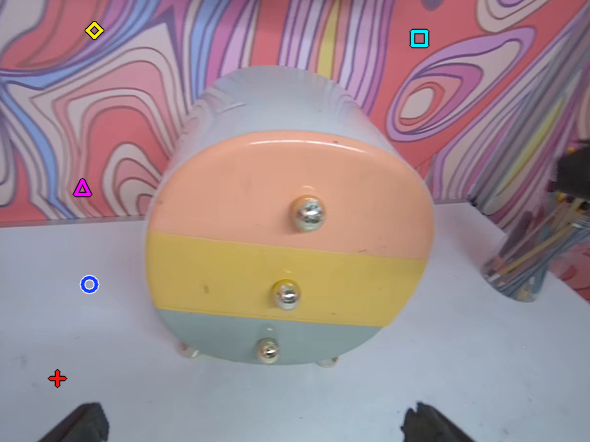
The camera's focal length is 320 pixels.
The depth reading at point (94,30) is 37cm.
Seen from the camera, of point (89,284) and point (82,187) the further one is point (82,187).
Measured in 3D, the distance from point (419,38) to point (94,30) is 47cm.
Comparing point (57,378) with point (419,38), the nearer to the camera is point (57,378).
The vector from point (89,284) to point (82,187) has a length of 16cm.
